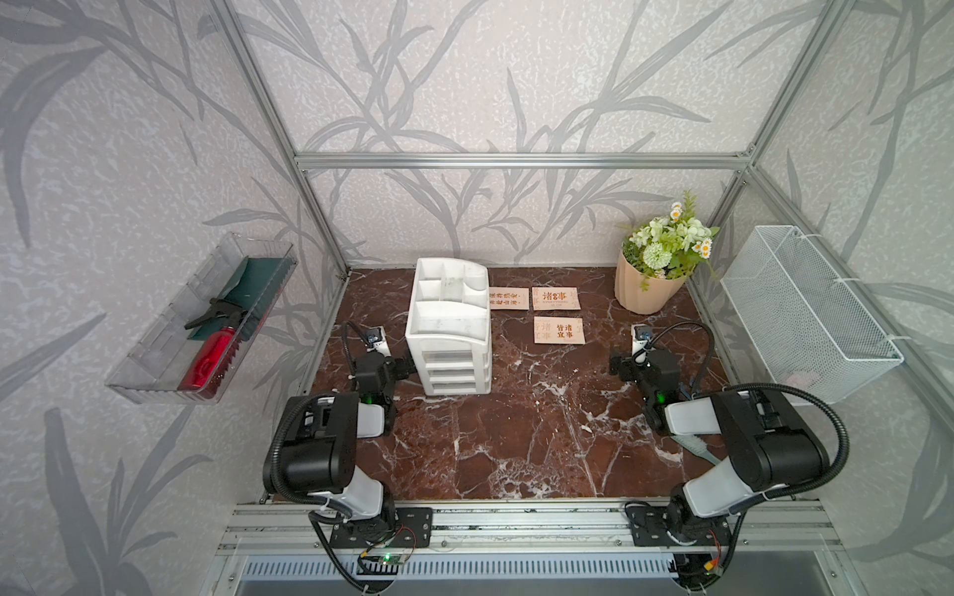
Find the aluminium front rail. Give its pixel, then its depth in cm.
(579, 528), 76.3 cm
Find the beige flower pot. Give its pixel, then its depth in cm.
(630, 295), 103.9 cm
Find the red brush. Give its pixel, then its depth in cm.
(210, 367), 59.1 cm
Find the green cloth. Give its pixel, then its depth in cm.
(253, 287), 75.2 cm
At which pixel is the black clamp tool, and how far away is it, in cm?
(235, 313), 66.7 cm
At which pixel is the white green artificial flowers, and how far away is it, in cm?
(671, 246), 84.2 cm
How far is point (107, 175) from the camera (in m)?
0.527
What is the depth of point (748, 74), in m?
0.828
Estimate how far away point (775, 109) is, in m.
0.860
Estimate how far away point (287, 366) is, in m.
0.978
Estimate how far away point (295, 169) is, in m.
0.955
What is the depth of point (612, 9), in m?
0.736
